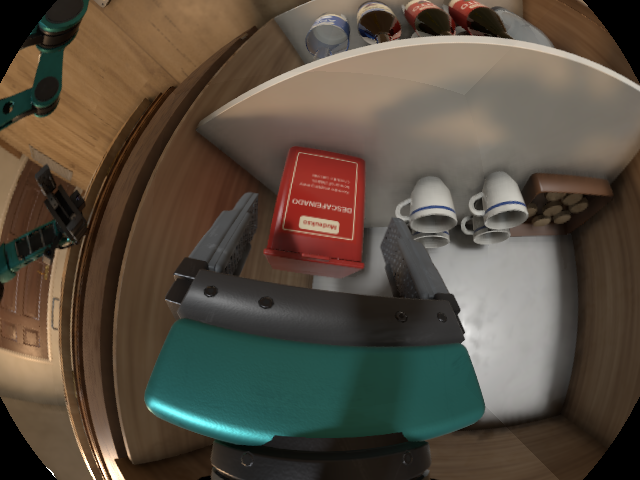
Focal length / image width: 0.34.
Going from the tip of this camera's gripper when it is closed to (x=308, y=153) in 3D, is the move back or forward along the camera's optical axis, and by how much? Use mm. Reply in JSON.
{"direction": "forward", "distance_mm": 66}

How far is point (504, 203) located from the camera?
6.75 inches

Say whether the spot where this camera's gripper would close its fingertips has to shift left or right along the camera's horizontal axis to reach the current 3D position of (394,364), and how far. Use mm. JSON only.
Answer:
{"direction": "right", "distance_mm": 17}

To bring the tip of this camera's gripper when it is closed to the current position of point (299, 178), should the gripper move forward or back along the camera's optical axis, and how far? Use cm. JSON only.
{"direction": "forward", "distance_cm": 5.6}

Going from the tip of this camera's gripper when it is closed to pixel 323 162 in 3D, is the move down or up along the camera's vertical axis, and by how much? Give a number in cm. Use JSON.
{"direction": "up", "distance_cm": 6.9}

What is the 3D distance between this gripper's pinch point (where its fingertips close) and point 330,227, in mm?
47

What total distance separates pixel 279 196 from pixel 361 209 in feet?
0.268

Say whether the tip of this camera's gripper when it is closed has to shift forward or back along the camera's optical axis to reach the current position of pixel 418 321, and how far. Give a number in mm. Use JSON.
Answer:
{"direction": "back", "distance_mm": 90}

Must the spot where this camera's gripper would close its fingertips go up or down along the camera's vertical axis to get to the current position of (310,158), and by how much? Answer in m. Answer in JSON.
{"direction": "up", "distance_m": 0.074}

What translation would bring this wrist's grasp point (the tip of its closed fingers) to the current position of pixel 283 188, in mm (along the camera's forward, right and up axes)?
(52, -39, 37)

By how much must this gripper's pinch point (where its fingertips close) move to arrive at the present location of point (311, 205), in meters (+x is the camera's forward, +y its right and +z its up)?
(0.050, -0.011, 0.019)

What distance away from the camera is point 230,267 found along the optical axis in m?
0.100

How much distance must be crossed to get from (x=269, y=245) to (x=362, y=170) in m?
0.127

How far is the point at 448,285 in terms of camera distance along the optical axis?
33.0 cm

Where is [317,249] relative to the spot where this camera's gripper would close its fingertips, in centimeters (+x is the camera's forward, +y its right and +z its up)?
(3.9, -0.5, -2.2)

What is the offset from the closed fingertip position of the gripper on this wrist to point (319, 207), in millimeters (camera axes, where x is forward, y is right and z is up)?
(50, -3, 18)

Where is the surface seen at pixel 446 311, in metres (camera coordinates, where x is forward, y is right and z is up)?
(0.068, 0.048, -0.027)

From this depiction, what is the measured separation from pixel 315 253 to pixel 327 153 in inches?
4.43

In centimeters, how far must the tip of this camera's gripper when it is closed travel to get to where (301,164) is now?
9.2

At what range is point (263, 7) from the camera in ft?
0.912
